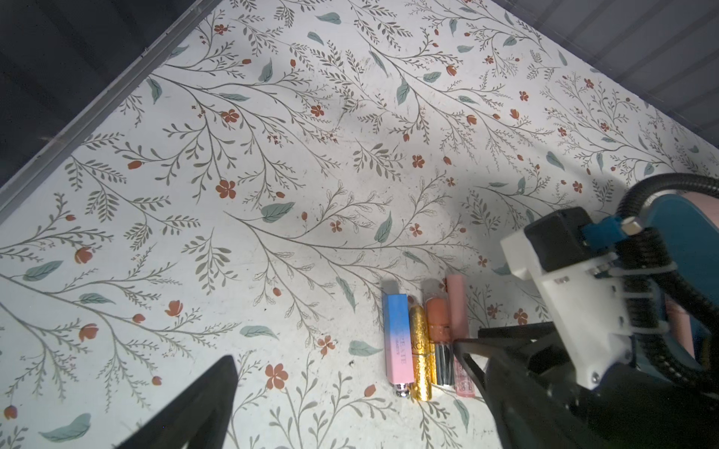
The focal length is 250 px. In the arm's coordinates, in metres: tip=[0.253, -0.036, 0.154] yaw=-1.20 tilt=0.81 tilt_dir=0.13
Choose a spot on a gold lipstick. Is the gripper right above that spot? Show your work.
Gold lipstick: at (420, 390)
Spot straight below the gripper: (321, 334)
Gap right in the picture ≈ 0.087 m
Gap up in the picture ≈ -0.044 m
Picture right, in the arm's axes = (cos(yaw), sin(yaw)) = (cos(-1.20), sin(-1.20)) = (0.362, -0.932)
Picture up, in the arm's axes = (-sin(yaw), cos(yaw)) = (0.932, 0.362)
Move = gap right × picture right + gap up × picture up = 0.087 × (0.362, -0.932) + (-0.044) × (0.932, 0.362) = (-0.010, -0.097) m
Target = tip + move = (0.253, -0.036) + (-0.010, -0.097) = (0.243, -0.133) m
Length of the move = √((-0.010)² + (-0.097)²) = 0.098 m
Lined up (within 0.02 m)? 0.098 ≥ 0.02, so no
